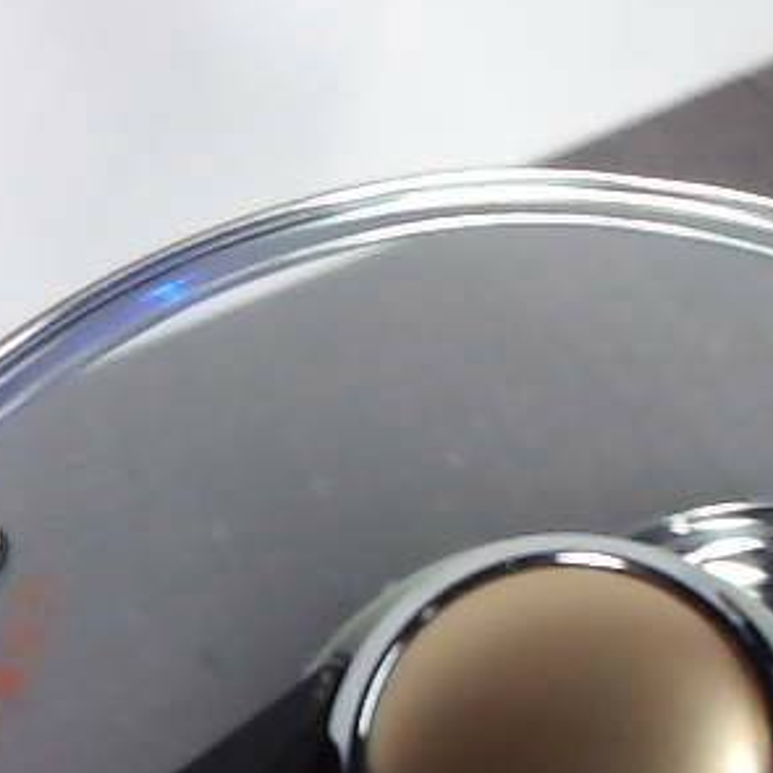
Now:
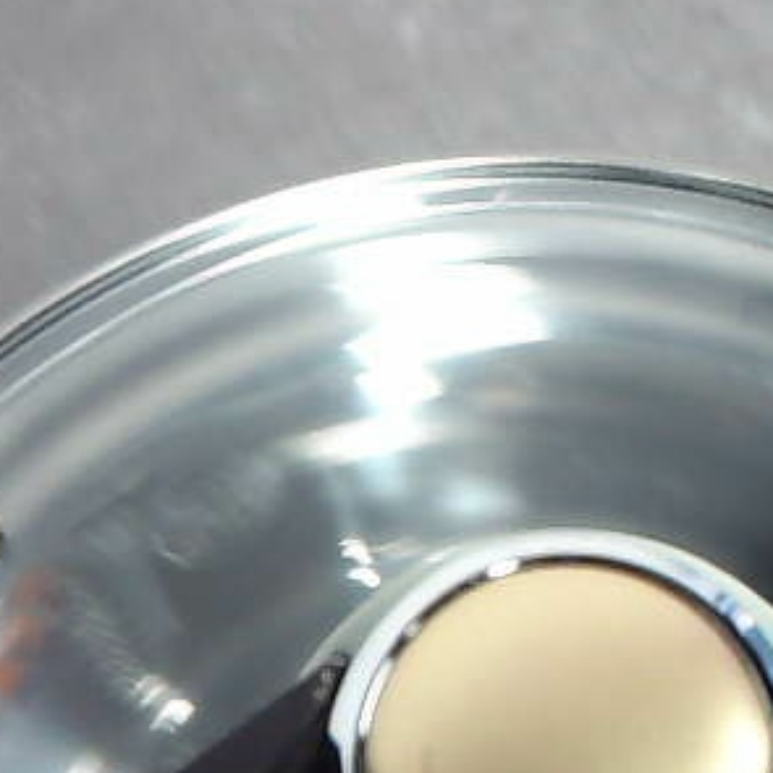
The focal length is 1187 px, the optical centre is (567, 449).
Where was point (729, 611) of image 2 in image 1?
moved
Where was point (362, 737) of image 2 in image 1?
moved
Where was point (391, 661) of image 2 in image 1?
moved
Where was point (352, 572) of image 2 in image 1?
hidden
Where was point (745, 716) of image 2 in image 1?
moved
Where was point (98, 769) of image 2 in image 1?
hidden
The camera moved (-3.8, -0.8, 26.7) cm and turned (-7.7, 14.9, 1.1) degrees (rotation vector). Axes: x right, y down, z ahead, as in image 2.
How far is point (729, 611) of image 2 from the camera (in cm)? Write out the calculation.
In image 1: it moved, so can't triangulate
Depth ≈ 11.1 cm
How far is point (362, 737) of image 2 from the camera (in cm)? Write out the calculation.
In image 1: it moved, so can't triangulate
Depth ≈ 10.9 cm
